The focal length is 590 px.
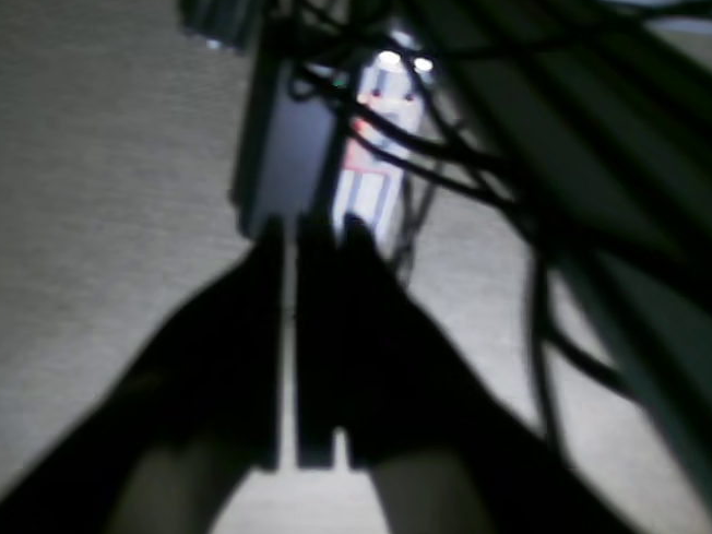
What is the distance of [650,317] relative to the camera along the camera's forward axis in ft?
0.542

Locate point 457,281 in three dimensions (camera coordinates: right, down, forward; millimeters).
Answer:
(132, 21, 802)

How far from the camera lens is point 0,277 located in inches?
28.51

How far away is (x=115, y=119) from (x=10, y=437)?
57.1cm

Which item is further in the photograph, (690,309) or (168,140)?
(168,140)

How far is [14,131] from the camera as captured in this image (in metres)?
0.630

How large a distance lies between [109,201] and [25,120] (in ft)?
0.392

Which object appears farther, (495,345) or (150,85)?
(495,345)

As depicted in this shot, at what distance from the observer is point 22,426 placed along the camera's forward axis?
2.863 feet

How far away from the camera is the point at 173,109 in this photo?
63.2 cm

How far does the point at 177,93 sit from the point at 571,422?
0.776 metres

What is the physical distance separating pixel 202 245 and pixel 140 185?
0.103 m

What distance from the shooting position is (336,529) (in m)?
1.189

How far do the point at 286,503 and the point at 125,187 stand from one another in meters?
0.730

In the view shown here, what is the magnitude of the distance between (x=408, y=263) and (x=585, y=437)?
0.483 meters

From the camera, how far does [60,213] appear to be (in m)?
0.685

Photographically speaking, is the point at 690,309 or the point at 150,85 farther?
the point at 150,85

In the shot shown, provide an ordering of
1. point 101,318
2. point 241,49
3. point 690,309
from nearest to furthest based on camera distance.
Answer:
point 690,309
point 241,49
point 101,318

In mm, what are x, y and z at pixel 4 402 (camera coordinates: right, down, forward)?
(-529, 204, 843)

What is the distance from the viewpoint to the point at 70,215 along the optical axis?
686 mm

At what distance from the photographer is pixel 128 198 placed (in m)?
0.682

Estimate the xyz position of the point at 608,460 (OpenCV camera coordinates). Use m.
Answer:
(0.436, 0.337, 1.039)

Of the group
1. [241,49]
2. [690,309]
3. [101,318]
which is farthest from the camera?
[101,318]
